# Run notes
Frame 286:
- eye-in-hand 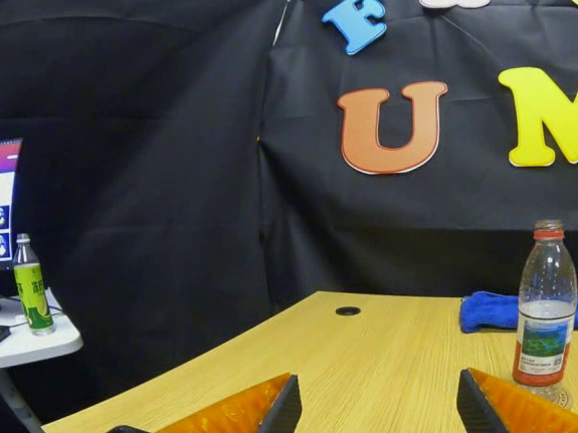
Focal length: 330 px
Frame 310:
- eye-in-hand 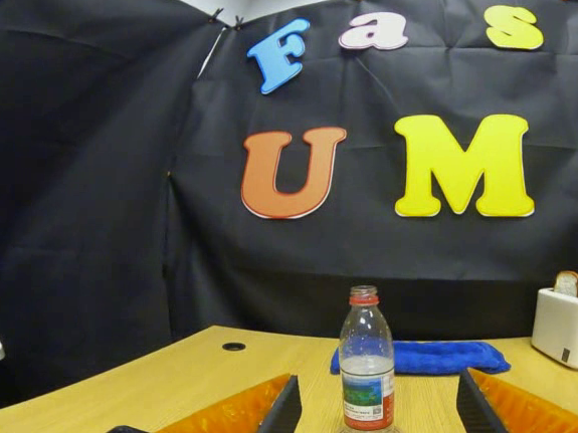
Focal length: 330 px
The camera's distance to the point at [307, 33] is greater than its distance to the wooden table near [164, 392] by 588 mm.
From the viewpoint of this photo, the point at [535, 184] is 564 mm away.
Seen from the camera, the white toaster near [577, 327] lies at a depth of 329 mm.
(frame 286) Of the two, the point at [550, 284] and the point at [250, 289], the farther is the point at [250, 289].
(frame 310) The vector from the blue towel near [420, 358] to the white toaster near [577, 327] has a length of 286 mm.
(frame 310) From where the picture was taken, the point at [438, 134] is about 674 mm away.
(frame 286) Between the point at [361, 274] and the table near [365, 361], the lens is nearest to the table near [365, 361].
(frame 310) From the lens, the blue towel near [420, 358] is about 472 mm away.
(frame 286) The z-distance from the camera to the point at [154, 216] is 754 mm.
